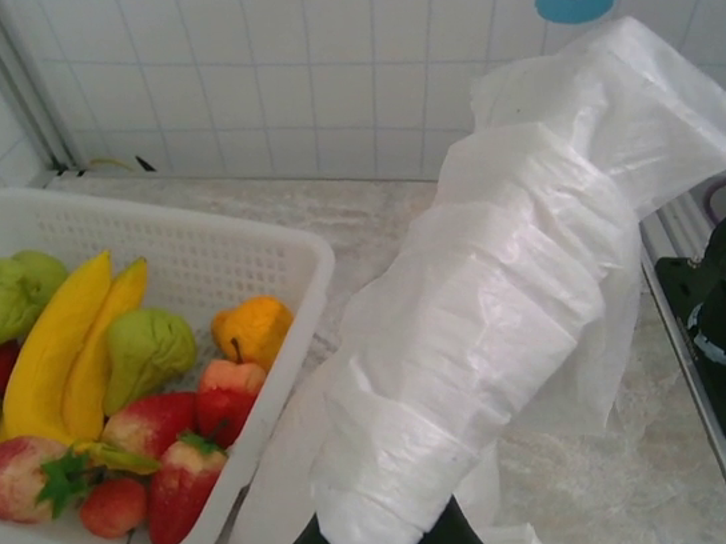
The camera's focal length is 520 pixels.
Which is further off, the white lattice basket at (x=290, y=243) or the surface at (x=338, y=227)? The surface at (x=338, y=227)
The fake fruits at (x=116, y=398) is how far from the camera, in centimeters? About 40.9 centimeters
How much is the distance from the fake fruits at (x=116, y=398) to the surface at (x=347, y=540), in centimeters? About 40.0 centimeters
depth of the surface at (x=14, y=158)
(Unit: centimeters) About 67.8 centimeters
